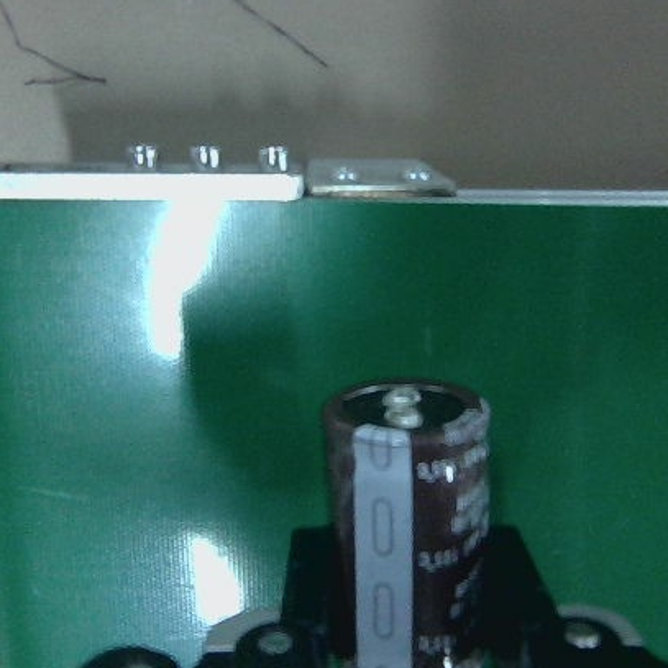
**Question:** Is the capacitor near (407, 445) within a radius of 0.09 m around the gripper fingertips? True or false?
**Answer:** True

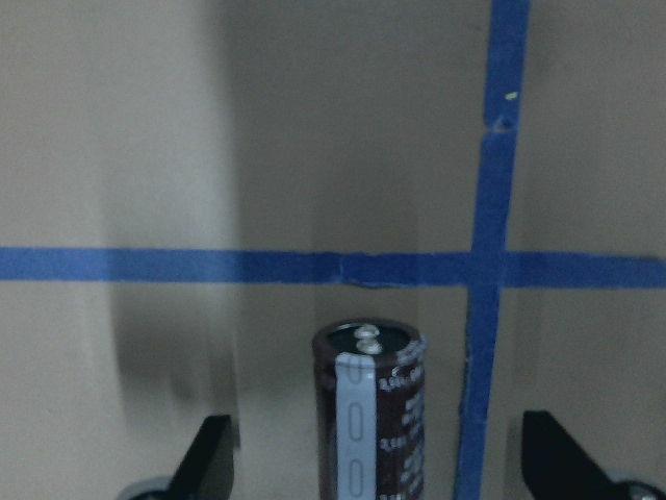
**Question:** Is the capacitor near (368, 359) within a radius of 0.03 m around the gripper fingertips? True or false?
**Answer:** False

